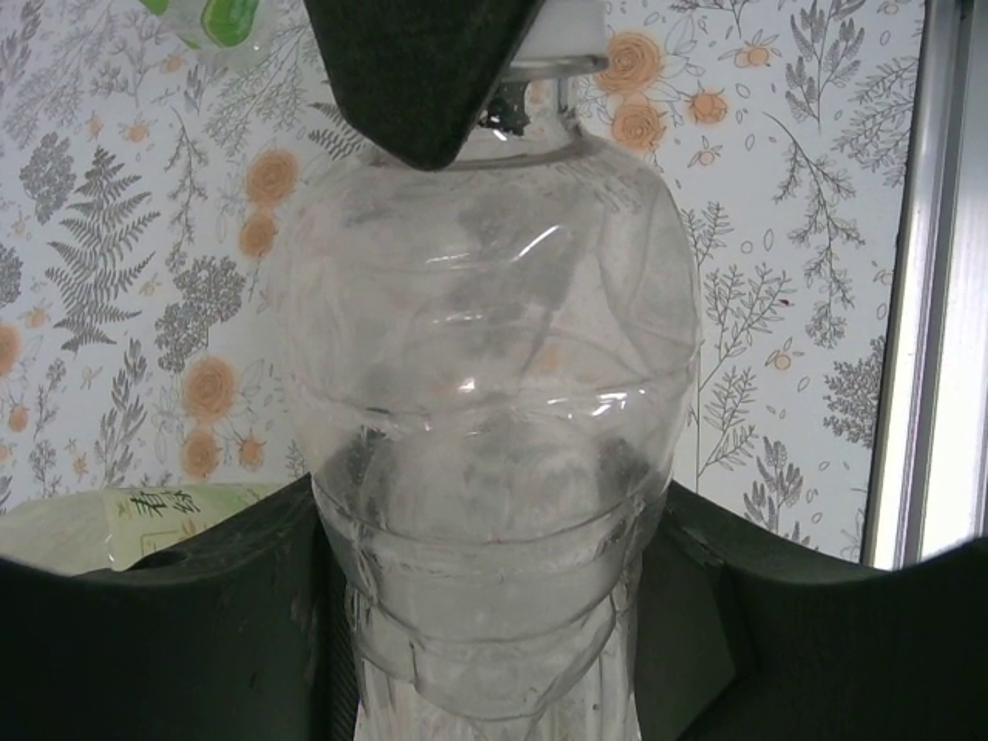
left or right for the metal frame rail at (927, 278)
Right
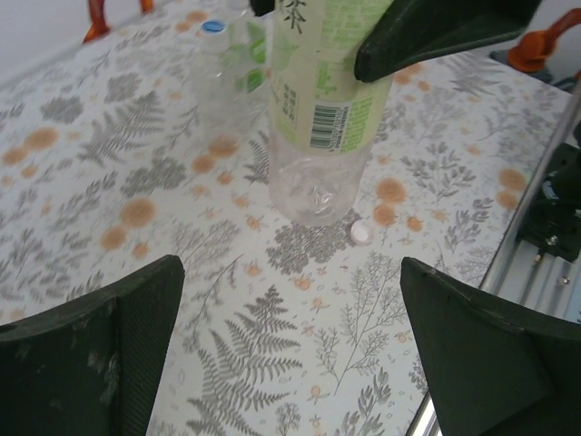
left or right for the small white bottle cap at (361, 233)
Right
